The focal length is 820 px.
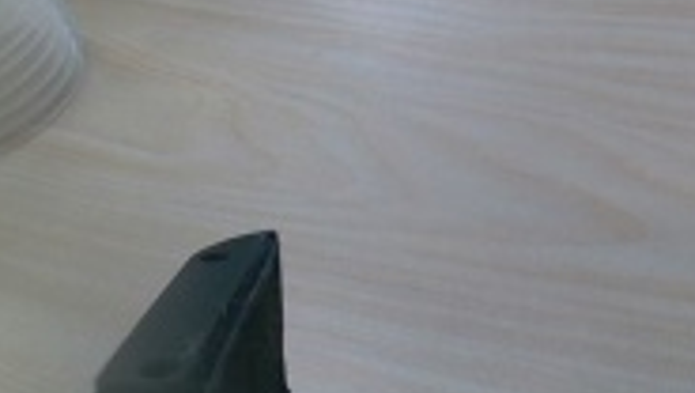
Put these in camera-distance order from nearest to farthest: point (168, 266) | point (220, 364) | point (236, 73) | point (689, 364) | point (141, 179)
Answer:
point (220, 364), point (689, 364), point (168, 266), point (141, 179), point (236, 73)

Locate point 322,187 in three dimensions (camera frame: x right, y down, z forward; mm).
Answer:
(-6, -2, 207)

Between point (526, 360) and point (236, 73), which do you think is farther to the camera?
point (236, 73)

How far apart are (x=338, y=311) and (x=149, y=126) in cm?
9.0

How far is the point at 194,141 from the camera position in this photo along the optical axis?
0.229 meters

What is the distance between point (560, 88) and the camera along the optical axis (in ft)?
0.699

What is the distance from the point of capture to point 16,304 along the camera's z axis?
203mm

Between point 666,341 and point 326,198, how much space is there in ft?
0.287

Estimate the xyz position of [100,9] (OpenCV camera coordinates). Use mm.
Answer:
(-81, -62, 284)

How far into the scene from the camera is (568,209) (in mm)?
185

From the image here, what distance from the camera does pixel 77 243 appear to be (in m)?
0.212

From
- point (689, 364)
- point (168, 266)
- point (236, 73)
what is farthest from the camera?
point (236, 73)

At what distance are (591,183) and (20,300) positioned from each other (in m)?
0.139

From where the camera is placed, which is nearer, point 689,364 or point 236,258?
point 236,258

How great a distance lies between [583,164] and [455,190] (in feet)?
0.104

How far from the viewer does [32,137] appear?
0.802 feet

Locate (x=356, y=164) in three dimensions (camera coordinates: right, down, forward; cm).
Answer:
(0.3, -0.8, 21.0)

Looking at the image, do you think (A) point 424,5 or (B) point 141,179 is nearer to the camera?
(B) point 141,179

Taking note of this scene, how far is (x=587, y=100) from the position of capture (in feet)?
0.683

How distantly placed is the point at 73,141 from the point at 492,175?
4.72 inches

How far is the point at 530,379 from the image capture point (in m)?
0.159

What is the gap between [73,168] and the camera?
0.761 feet

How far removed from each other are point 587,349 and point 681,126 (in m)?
0.068
